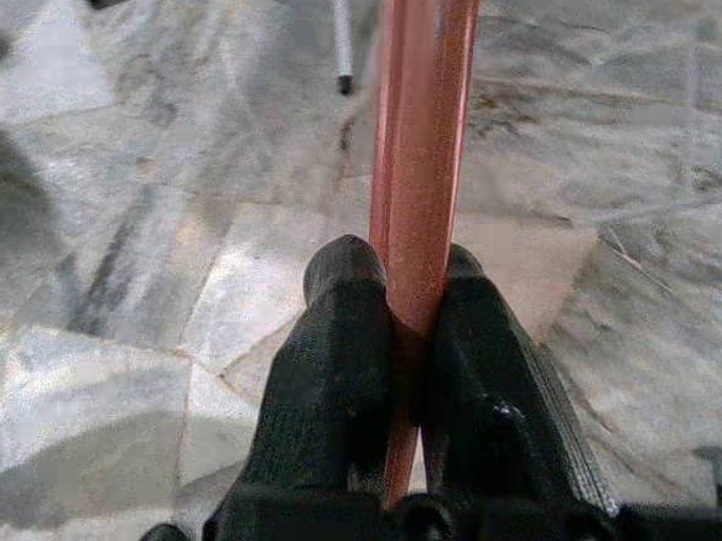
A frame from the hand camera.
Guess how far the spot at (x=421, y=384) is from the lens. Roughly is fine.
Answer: approx. 8 cm
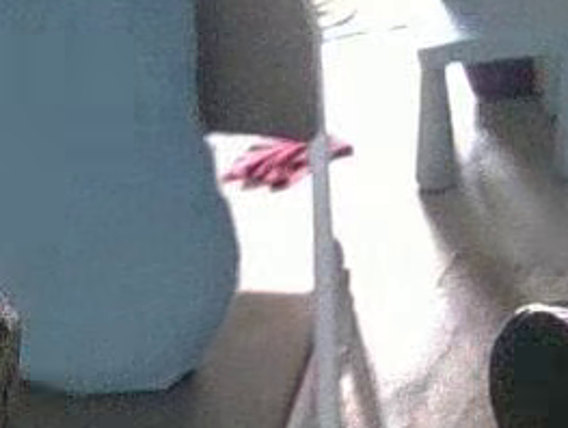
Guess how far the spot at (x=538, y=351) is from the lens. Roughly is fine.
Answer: approx. 10 cm
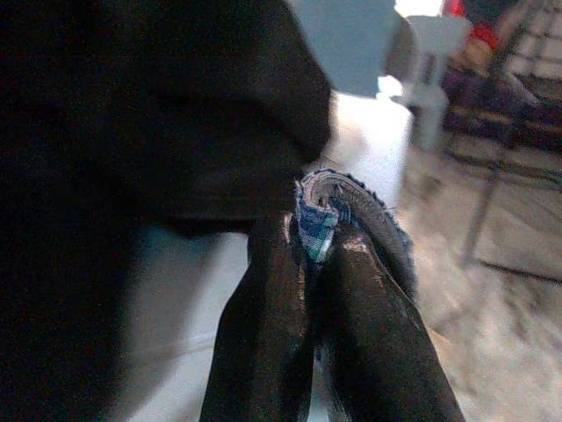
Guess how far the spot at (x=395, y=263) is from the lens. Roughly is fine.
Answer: approx. 9 cm
